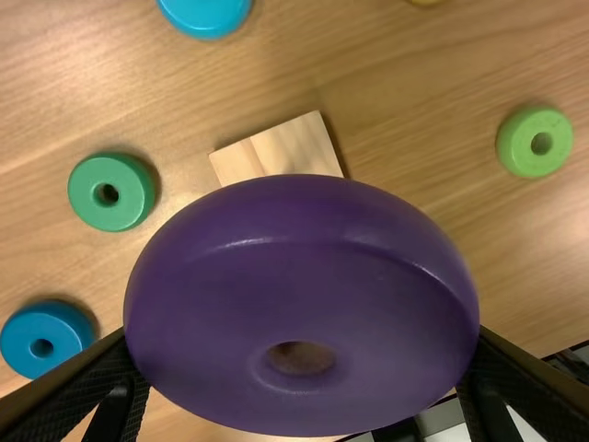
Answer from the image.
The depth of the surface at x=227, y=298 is 2.7 in.
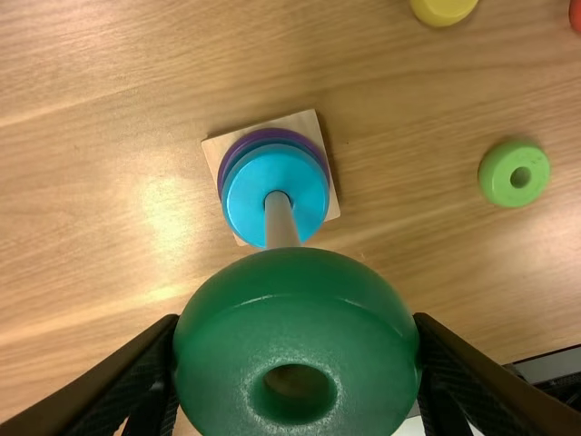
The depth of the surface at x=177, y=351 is 2.9 in.
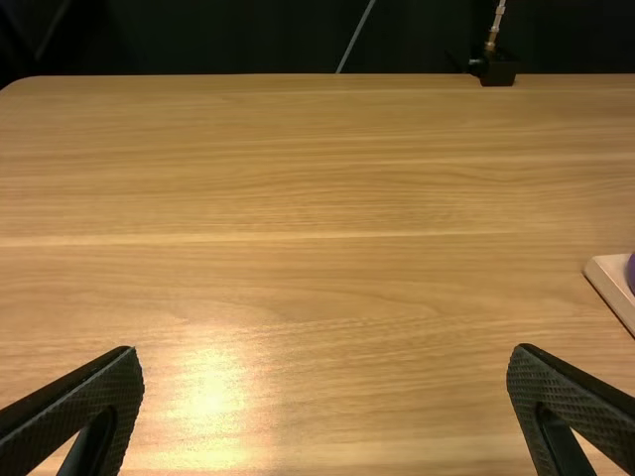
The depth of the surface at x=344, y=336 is 9.6 in.
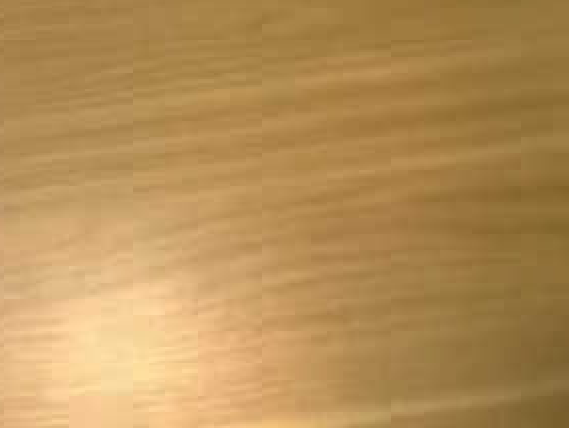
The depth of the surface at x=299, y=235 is 13.3 in.
